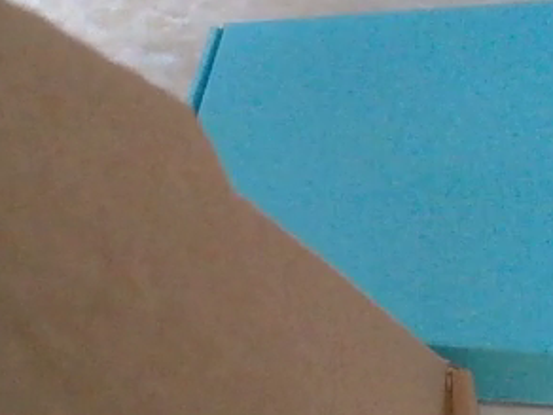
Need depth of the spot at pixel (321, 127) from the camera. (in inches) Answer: 10.3 in or so.
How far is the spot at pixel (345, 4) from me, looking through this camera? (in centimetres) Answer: Maybe 33.5 cm.
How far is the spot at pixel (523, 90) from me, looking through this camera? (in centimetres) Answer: It's about 24.1 cm away.
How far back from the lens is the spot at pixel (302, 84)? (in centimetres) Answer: Roughly 27.6 cm.
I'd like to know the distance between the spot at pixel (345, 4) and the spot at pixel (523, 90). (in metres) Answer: About 0.117 m, straight-line.
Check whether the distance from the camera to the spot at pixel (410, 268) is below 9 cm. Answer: No.
